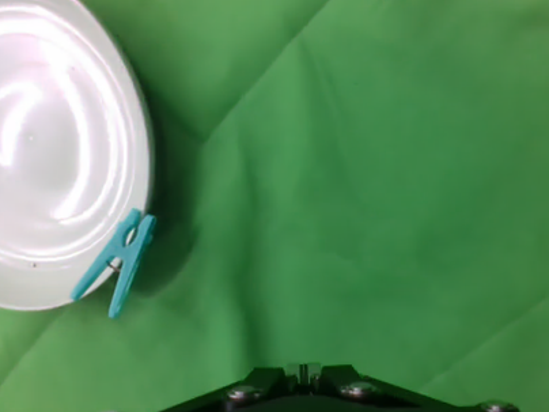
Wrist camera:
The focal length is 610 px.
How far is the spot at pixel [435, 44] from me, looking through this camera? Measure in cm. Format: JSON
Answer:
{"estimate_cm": 28.7}
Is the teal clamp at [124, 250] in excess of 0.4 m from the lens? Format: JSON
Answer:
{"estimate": false}
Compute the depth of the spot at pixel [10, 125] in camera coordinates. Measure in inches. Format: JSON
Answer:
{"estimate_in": 14.8}
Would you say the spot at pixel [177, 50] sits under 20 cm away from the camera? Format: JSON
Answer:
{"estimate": false}
